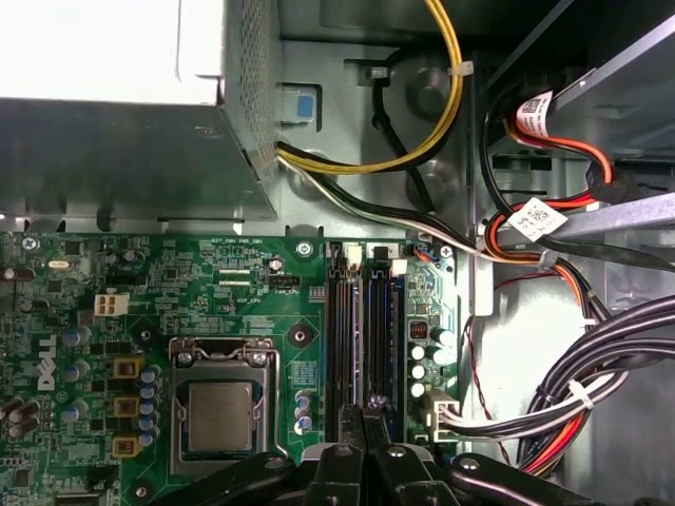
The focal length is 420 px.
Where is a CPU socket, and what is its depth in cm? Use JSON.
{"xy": [223, 405], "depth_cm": 20.0}
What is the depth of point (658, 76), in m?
0.135
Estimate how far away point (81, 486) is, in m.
0.199
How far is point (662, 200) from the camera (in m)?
0.106
